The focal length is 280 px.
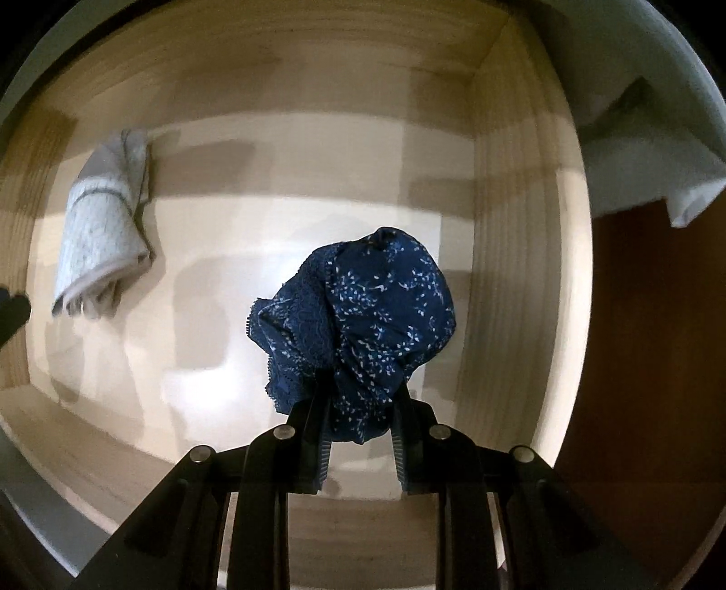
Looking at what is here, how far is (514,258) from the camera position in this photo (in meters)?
0.11

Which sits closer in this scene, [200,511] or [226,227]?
[200,511]

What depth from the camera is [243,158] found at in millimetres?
129

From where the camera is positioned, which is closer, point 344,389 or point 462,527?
point 462,527

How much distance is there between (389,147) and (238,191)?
0.09 m

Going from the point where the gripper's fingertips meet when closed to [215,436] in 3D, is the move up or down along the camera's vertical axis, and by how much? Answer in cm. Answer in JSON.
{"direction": "down", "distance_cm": 4.0}

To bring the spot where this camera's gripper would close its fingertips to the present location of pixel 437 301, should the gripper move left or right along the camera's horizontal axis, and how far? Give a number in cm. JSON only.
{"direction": "right", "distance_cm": 2.6}

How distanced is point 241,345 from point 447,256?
0.12m

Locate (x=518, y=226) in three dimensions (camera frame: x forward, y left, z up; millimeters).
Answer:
(102, -68, 34)

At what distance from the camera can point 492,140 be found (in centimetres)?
11.7

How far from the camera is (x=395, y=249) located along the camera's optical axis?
0.299 feet

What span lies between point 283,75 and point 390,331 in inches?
6.59

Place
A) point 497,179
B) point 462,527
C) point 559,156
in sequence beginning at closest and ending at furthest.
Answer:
1. point 462,527
2. point 559,156
3. point 497,179

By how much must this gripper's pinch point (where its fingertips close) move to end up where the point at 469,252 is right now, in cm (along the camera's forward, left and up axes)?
(1.1, -5.8, 6.5)

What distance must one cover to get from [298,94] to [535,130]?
0.13 meters

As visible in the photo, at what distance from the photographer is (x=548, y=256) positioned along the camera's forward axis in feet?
0.28

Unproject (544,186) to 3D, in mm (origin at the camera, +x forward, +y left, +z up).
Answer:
(83, -71, 46)

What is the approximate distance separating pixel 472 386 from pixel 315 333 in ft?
0.28

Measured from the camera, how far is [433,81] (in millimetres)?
131

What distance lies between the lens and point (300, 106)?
129 mm

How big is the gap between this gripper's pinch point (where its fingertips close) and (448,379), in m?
0.05

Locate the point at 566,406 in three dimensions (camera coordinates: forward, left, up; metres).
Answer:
(0.070, -0.070, -0.034)

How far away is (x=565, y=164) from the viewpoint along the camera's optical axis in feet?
0.23

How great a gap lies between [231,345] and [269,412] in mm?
41

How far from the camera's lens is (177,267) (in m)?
0.13

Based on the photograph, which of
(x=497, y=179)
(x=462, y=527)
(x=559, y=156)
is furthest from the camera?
(x=497, y=179)
